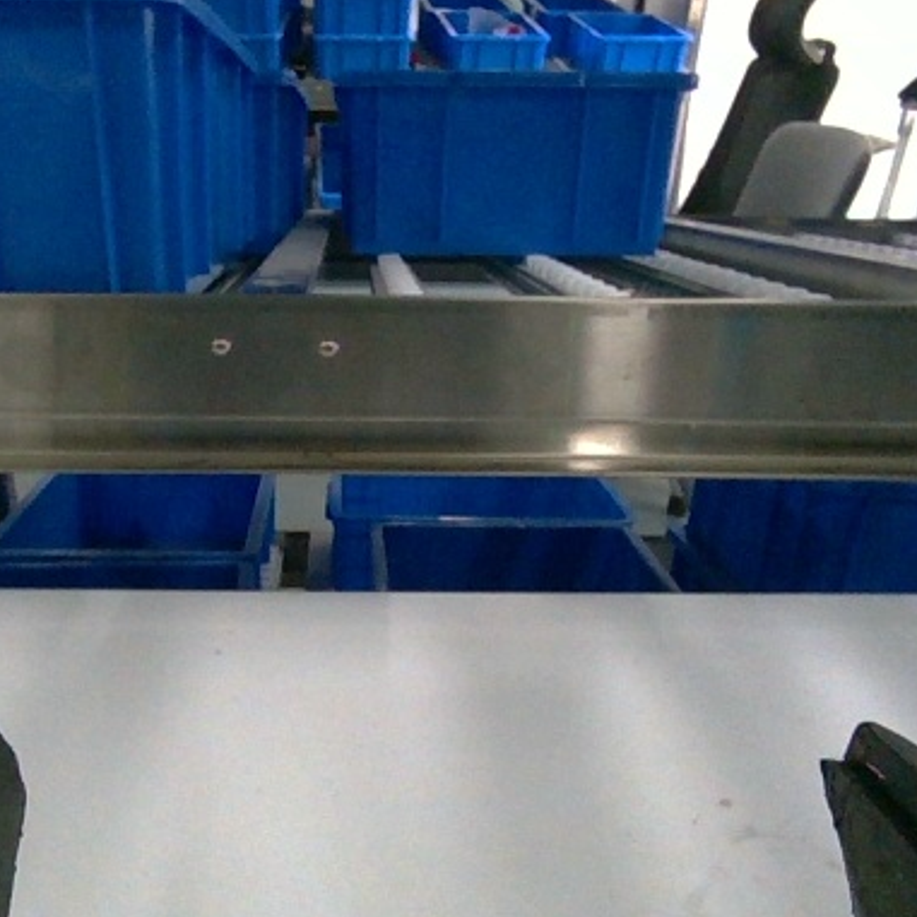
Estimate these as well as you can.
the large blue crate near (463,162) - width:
0.166m
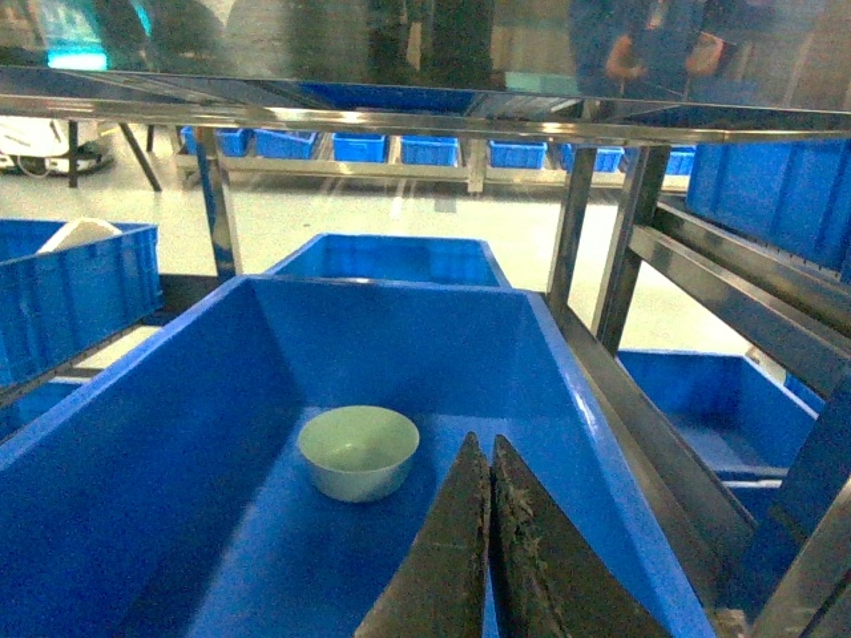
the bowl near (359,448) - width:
0.109m
